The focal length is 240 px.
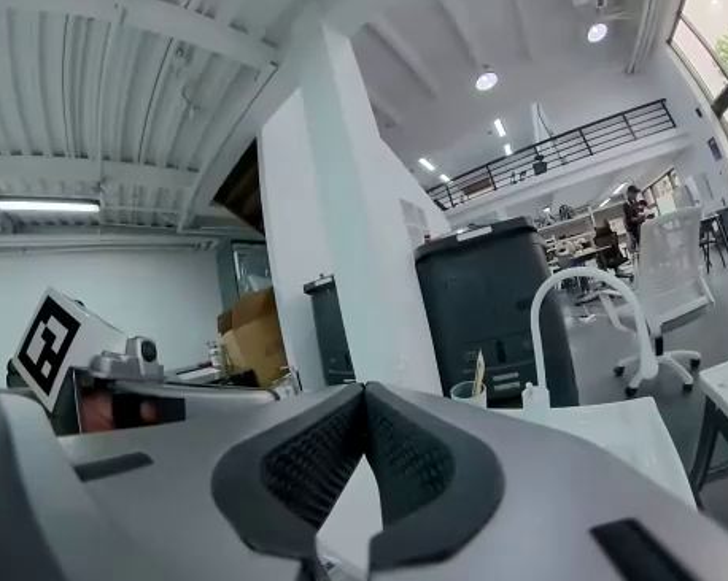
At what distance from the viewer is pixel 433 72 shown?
3724mm

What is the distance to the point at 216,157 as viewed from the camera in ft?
5.89

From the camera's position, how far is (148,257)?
2872mm

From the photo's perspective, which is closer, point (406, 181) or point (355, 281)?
point (355, 281)

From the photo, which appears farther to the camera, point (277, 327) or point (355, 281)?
point (277, 327)

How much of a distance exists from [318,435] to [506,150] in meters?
6.93

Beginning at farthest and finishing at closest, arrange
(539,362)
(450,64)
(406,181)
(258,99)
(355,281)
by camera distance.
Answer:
(450,64)
(406,181)
(258,99)
(355,281)
(539,362)

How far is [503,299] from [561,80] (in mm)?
6449

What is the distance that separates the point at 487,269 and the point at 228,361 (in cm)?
195.3

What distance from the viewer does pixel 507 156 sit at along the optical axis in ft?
15.45

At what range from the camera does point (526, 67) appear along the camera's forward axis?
327.3cm

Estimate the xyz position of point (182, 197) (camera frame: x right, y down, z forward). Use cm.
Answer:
(-235.4, -115.2, 253.5)

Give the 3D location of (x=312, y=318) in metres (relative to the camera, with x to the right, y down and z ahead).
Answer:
(-0.349, 0.190, 1.610)

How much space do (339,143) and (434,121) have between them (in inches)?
223.12

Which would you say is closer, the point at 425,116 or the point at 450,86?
the point at 450,86

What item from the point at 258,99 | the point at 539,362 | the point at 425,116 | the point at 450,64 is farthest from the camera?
the point at 425,116

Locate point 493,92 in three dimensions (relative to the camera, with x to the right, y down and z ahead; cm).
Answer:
(293.7, -442.0, 398.9)

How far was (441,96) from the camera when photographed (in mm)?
4462

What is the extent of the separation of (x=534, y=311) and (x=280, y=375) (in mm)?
1623

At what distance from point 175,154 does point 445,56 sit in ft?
16.50

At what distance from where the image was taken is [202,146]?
1781 mm

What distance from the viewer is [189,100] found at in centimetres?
124.6

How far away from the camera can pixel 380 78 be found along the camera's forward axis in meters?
3.94
